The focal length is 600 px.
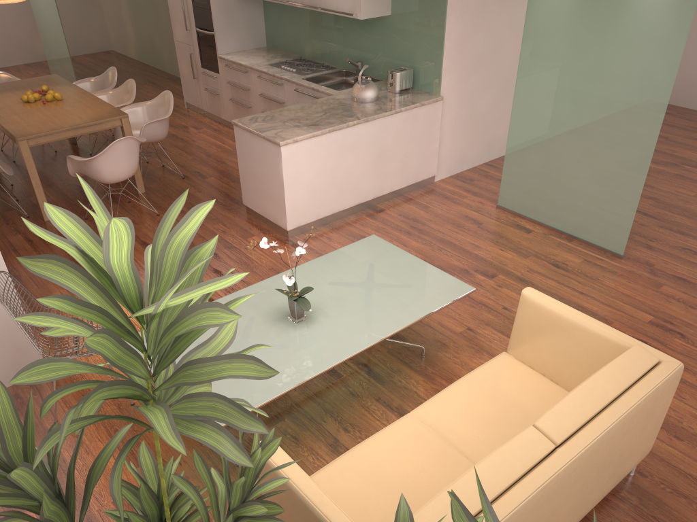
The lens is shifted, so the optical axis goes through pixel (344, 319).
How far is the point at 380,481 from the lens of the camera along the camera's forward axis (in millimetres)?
2670

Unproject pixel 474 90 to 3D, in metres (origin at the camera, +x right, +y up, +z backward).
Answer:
(1.33, 2.34, -6.14)

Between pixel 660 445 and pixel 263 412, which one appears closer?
pixel 263 412

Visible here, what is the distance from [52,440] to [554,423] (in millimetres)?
1814

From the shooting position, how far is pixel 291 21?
282 inches

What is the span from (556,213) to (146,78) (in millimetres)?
7611

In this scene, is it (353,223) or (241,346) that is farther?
(353,223)

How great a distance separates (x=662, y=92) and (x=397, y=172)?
2.39 m

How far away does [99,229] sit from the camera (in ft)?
4.77

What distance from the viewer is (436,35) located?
5.60m

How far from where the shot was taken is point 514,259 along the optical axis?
506cm

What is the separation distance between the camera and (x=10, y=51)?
1075 cm

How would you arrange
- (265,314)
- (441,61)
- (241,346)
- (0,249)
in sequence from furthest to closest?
(441,61), (0,249), (265,314), (241,346)

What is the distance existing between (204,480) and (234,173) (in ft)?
17.9

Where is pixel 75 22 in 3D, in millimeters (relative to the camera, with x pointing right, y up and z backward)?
(-5007, 5533, -11194)

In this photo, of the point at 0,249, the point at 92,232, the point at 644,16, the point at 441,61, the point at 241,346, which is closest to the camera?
the point at 92,232

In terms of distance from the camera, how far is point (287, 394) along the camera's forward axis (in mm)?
3755

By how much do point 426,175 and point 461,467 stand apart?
13.4 ft

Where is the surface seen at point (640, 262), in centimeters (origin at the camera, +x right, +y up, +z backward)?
(247, 47, -499)

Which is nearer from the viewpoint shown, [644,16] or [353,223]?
[644,16]

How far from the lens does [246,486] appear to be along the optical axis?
1661 mm

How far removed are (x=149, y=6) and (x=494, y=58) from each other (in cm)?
654

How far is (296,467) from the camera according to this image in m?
2.27
